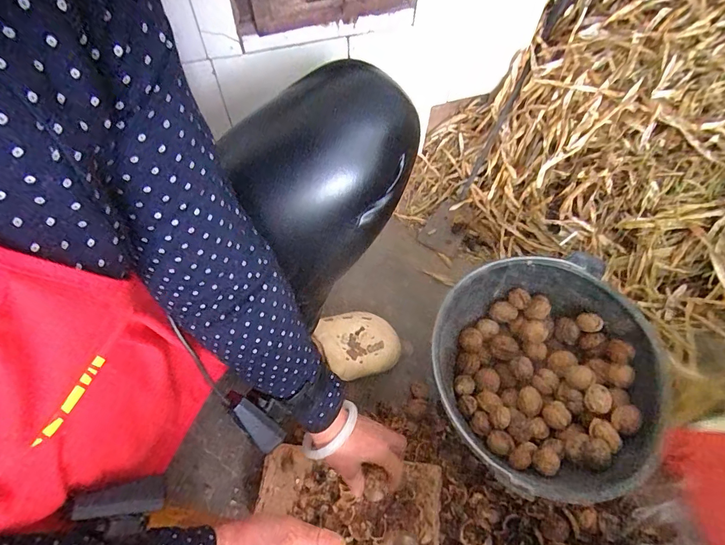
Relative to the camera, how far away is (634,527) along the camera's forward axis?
1.767ft

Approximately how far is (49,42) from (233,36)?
0.492 metres

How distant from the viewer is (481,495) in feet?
1.859

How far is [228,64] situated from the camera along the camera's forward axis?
596mm

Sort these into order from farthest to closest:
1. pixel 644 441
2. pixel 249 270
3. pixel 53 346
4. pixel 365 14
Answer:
1. pixel 365 14
2. pixel 644 441
3. pixel 249 270
4. pixel 53 346

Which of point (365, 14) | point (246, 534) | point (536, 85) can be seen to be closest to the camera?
point (246, 534)

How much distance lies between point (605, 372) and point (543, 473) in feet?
0.573

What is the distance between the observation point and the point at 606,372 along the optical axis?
57.7 cm

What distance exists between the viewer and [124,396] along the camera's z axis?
0.342 meters

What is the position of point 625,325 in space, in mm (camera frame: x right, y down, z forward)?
(384, 77, 587)

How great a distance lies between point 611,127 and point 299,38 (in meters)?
0.535

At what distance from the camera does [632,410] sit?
1.695 ft

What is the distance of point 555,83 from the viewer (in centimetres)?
72.7

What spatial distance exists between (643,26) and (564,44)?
0.127m

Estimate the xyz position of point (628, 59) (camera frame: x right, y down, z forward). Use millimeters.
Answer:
(448, -358, 665)

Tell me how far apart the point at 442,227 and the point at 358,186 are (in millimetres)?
466

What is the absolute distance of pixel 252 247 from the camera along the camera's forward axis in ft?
1.129

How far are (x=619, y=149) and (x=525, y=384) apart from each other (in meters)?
0.432

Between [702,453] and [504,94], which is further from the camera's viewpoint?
[504,94]

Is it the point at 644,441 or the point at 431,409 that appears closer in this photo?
the point at 644,441

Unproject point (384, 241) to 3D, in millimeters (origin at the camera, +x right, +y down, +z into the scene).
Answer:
(46, -63, 835)

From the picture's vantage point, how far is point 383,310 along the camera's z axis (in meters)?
0.766

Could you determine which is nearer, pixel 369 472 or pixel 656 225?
pixel 369 472
